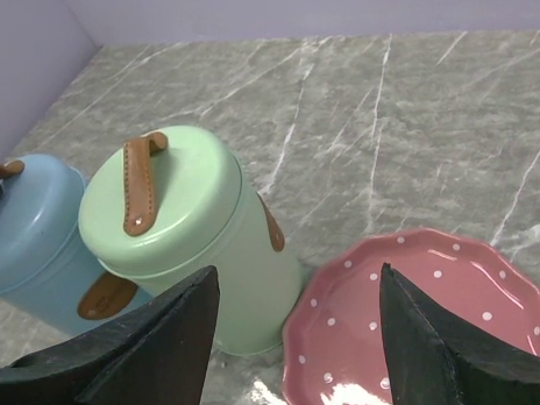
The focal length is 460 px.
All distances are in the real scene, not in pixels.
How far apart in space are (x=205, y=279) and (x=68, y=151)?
61.7cm

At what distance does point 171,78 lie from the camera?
70.5cm

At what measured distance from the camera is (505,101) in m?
0.45

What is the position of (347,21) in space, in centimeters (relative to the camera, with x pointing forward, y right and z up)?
(60.5, 10.3, 23.9)

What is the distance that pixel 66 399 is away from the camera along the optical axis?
0.06 meters

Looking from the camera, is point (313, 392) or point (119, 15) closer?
point (313, 392)

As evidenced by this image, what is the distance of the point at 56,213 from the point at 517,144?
0.39m

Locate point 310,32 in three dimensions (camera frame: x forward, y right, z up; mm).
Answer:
(644, 57, 237)

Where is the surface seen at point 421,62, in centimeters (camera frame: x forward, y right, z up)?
(52.7, 17.8, 16.4)

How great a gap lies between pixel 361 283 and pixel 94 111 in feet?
1.74

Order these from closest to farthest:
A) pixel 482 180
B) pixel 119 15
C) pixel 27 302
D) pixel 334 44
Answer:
pixel 27 302 < pixel 482 180 < pixel 334 44 < pixel 119 15

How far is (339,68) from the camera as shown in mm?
576

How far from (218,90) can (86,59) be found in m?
0.37

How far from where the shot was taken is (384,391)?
316 millimetres

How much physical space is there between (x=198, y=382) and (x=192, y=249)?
0.15 meters

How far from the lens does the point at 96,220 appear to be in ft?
0.95

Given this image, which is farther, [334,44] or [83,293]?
[334,44]

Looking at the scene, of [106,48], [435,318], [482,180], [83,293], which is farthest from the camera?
[106,48]

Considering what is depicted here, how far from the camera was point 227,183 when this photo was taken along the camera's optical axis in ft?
0.91

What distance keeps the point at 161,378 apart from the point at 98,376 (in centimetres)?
2.6

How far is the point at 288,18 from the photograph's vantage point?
64.4 centimetres

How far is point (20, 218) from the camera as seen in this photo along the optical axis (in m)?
0.32

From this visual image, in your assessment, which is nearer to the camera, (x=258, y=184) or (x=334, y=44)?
(x=258, y=184)
